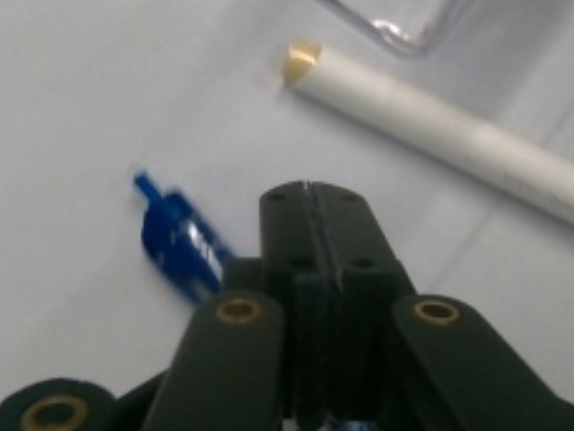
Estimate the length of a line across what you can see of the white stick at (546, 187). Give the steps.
True size: about 1.2 cm
Edge pixels: (538, 205), (560, 160)
Apparent size = sqrt((560 - 538)^2 + (205 - 160)^2) = 50 px
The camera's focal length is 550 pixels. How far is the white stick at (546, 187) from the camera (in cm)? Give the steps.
Distance from the camera = focal length * true size / apparent size = 550 * 1.2 / 50 = 13.2 cm
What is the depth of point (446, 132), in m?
0.131
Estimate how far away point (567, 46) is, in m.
0.149
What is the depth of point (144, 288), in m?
0.130
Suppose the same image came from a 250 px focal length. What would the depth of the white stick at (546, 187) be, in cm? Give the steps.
Distance from the camera = focal length * true size / apparent size = 250 * 1.2 / 50 = 6.0 cm
